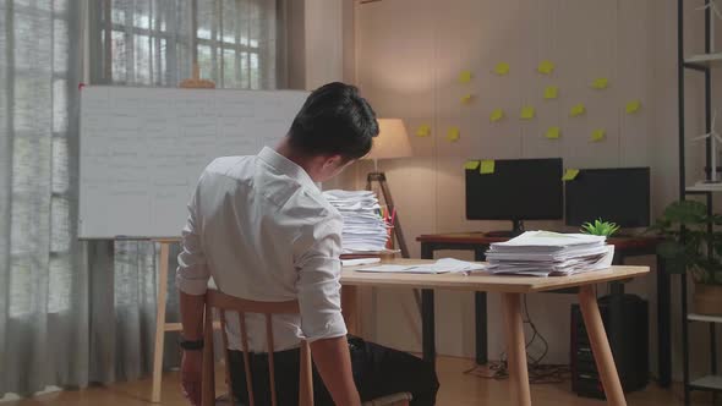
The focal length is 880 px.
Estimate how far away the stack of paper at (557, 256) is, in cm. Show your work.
Edges: (485, 253), (614, 253)
Actual size ≈ 31.1 cm
Size in pixels = 614 − 485 = 129 px
Depth = focal length × actual size ÷ size in pixels = 880 × 31.1 ÷ 129 = 212.2 cm
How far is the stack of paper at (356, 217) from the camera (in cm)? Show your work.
Edges: (323, 191), (385, 249)
Actual size ≈ 26.5 cm
Size in pixels = √((385 − 323)² + (249 − 191)²) = 85 px
Depth = focal length × actual size ÷ size in pixels = 880 × 26.5 ÷ 85 = 274.4 cm
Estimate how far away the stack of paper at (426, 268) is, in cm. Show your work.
Edges: (357, 269), (485, 265)
Actual size ≈ 34.4 cm
Size in pixels = √((485 − 357)² + (269 − 265)²) = 128 px
Depth = focal length × actual size ÷ size in pixels = 880 × 34.4 ÷ 128 = 236.5 cm
